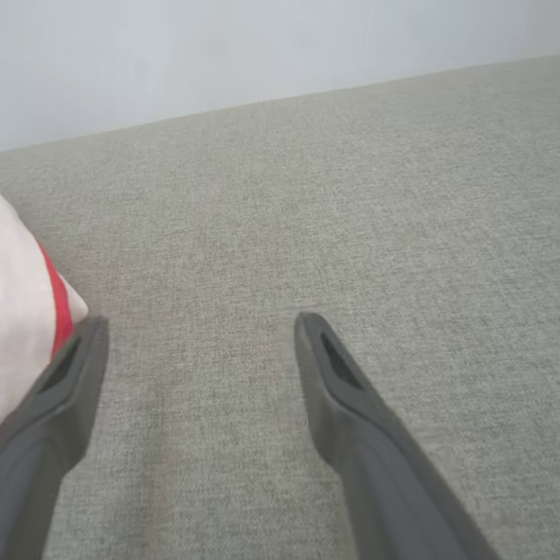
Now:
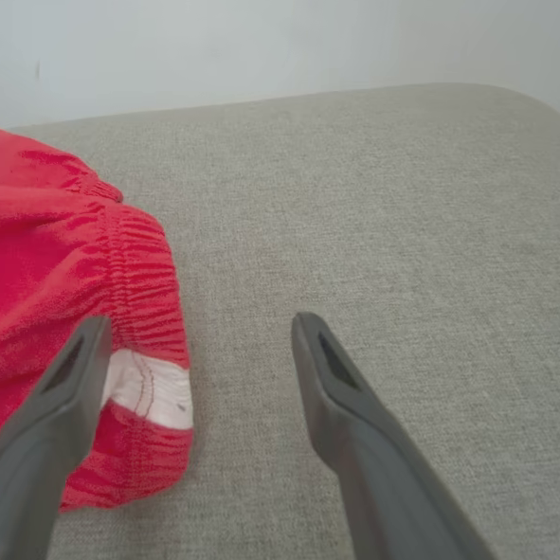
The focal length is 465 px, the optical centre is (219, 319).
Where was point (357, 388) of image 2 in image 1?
on the gripper
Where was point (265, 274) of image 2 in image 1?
[533, 239]
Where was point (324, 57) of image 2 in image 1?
[445, 40]
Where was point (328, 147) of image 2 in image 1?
[522, 113]
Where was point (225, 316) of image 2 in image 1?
[508, 286]
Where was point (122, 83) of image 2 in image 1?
[231, 84]
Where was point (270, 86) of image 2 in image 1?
[385, 75]
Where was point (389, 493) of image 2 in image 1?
on the gripper
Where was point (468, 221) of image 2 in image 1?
out of view
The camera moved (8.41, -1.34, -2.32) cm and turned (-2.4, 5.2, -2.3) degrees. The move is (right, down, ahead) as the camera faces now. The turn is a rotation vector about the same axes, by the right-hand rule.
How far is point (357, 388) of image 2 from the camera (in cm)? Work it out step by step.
Same point in image 1: it moves with the camera, so can't triangulate
Depth by eye ~ 8.9 cm
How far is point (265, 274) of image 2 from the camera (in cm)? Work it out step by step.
Same point in image 1: (533, 239)
Lens distortion: small
Without the rotation = (533, 239) rotated by (2.4, -5.2, 2.3) degrees = (480, 235)
Parallax in x = 480 - 265 = 215 px
Pixels from centre = 480 - 219 = 261 px
Depth = (focal length * move right - pixels from centre * move ahead) / parallax = (465 * 8.41 - 261 * (-2.32)) / 215 = (3910.65 - (-605.52)) / 215 = 4516.17 / 215 = 21.0 cm
